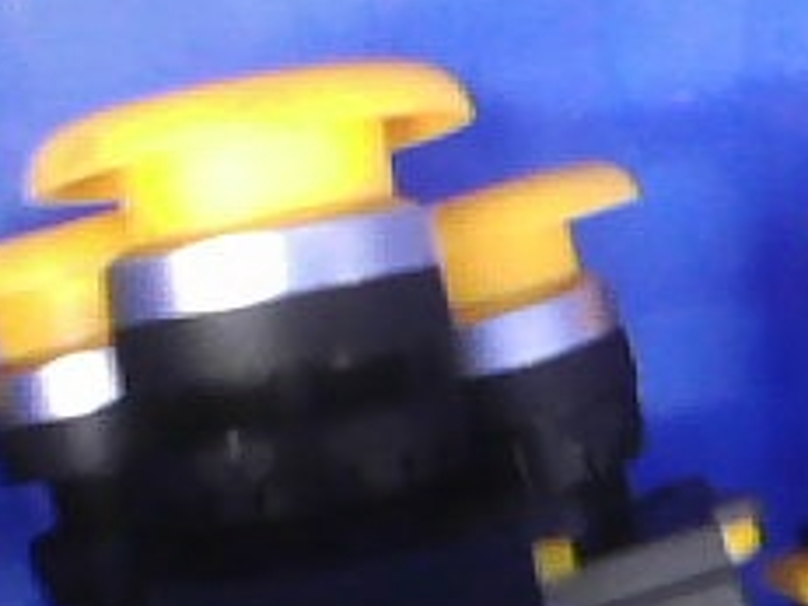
The width of the yellow button at (292, 145) is 0.5 in.
In the real world, the longest dimension of the yellow button at (292, 145) is about 1.5 in.
The yellow button at (292, 145) lies at roughly 5.4 in from the camera.
